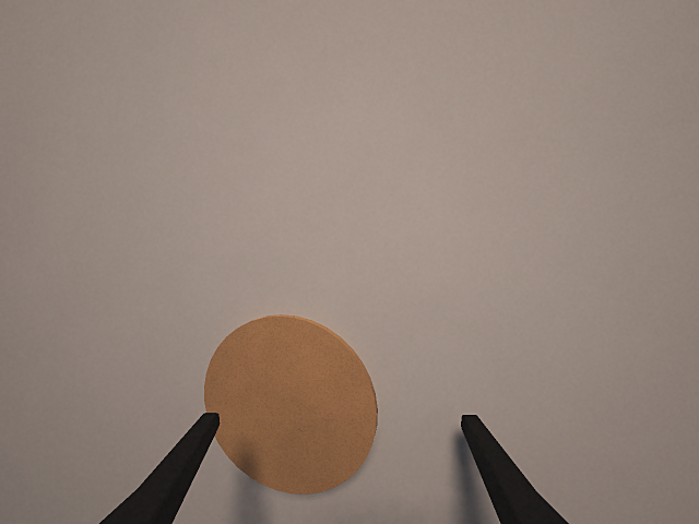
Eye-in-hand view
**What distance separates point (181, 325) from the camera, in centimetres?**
20.5 centimetres.

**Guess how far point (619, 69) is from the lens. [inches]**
5.6 inches.

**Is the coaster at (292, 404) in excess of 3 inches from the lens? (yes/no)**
Yes.

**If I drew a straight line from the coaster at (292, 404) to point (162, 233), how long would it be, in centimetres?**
12.4 centimetres.

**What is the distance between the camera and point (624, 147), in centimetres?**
14.5 centimetres.

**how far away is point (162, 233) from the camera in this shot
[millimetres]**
202 millimetres.

